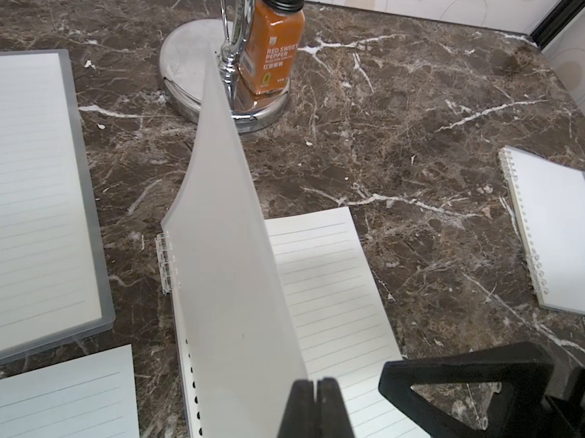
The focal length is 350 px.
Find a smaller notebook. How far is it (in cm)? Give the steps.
Position in the image: (552, 194)
Edge pixels: (542, 158), (583, 314)
Apparent span = sqrt((583 - 542)**2 + (314 - 158)**2) = 161 px
Actual span ~ 20.7 cm
Distance from the camera = focal length * actual span / apparent span = 350 * 20.7 / 161 = 45.0 cm
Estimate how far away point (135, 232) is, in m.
0.294
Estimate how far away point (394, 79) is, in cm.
49.8
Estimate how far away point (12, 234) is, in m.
0.262
